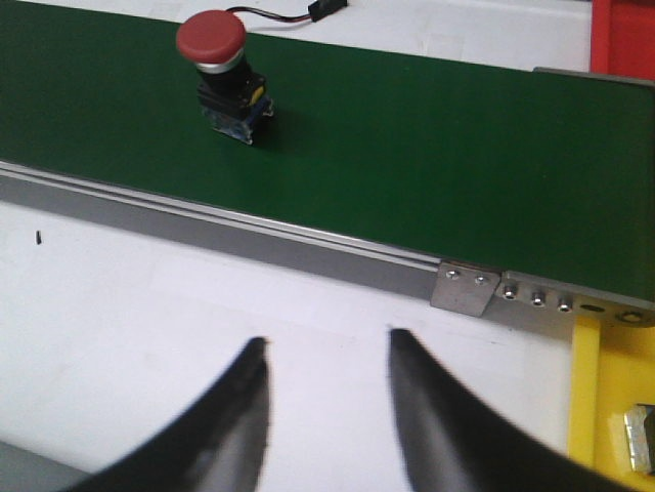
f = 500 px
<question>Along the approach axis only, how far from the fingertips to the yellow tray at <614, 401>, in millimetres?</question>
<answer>150</answer>
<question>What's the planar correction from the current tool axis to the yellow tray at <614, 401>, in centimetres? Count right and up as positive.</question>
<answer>[16.8, -12.7]</answer>
